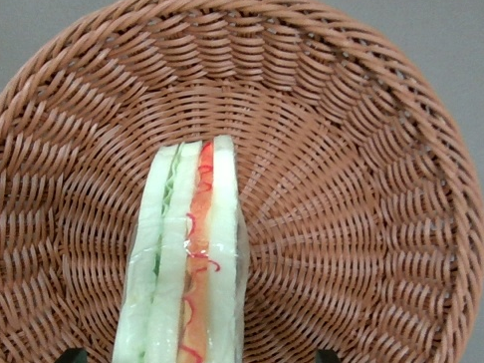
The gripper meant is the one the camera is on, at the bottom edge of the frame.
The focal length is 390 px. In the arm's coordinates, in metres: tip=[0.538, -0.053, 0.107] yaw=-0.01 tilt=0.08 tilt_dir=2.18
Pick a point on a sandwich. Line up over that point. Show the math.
Sandwich: at (177, 307)
Going straight down, the gripper lands at: (204, 355)
Gap right in the image ≈ -0.011 m
Gap up in the image ≈ 0.021 m
Image right, in the arm's axes = (cos(yaw), sin(yaw)) = (cos(-0.01), sin(-0.01)) = (1.000, -0.010)
Image up, in the arm's axes = (-sin(yaw), cos(yaw)) = (0.010, 1.000)
Move = gap right * image right + gap up * image up = -0.011 * (1.000, -0.010) + 0.021 * (0.010, 1.000) = (-0.011, 0.021) m
Goal = tip + move = (0.538, -0.053) + (-0.011, 0.021) = (0.527, -0.032) m
Distance to move = sqrt((-0.011)^2 + 0.021^2) = 0.024 m
Lined up before the move (within 0.02 m)? 0.024 >= 0.02, so no
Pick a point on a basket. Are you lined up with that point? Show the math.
Basket: at (380, 168)
Going straight down, the gripper lands at: (204, 355)
Gap right in the image ≈ 0.100 m
Gap up in the image ≈ 0.082 m
Image right, in the arm's axes = (cos(yaw), sin(yaw)) = (cos(-0.01), sin(-0.01)) = (1.000, -0.010)
Image up, in the arm's axes = (-sin(yaw), cos(yaw)) = (0.010, 1.000)
Move = gap right * image right + gap up * image up = 0.100 * (1.000, -0.010) + 0.082 * (0.010, 1.000) = (0.101, 0.081) m
Goal = tip + move = (0.538, -0.053) + (0.101, 0.081) = (0.639, 0.028) m
Distance to move = sqrt(0.101^2 + 0.081^2) = 0.129 m
Lined up (within 0.02 m)? 0.129 >= 0.02, so no
